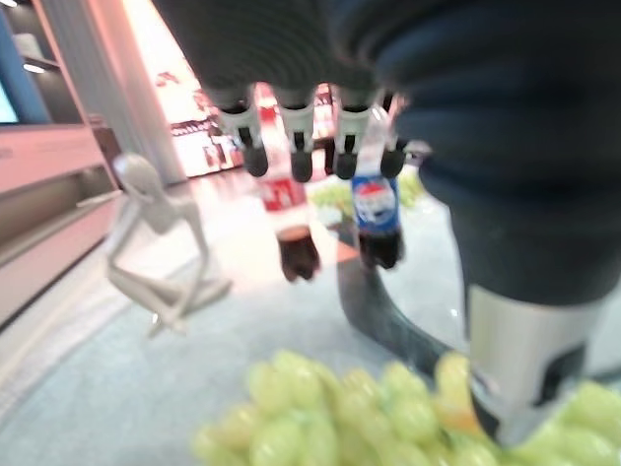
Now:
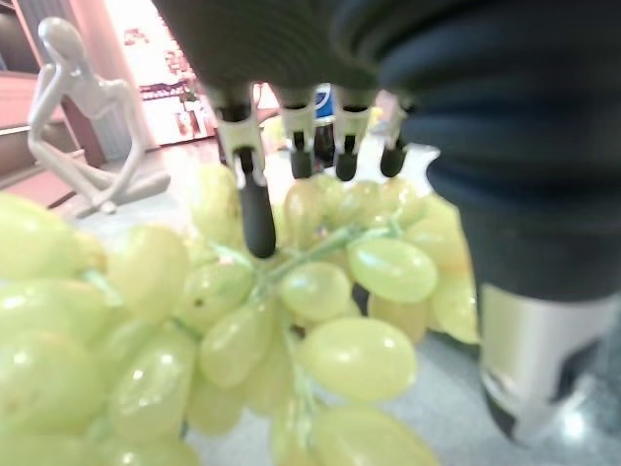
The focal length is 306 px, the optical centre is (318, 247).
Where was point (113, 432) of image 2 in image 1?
out of view
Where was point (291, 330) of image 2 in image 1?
out of view
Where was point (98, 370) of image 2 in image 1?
out of view
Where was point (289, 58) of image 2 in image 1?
on the gripper
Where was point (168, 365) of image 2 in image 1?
out of view
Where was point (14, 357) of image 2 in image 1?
out of view
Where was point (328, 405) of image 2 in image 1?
out of view
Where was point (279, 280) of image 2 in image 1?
out of view
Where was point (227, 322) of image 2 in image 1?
out of view
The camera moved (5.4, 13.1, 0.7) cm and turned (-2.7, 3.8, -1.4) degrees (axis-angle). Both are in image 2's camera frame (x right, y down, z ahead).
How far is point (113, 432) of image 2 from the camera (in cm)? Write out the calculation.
Match in image 1: out of view, so can't triangulate
Depth by eye ≈ 8.0 cm
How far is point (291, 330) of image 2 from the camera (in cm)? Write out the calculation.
Match in image 1: out of view, so can't triangulate
Depth by eye ≈ 10.6 cm
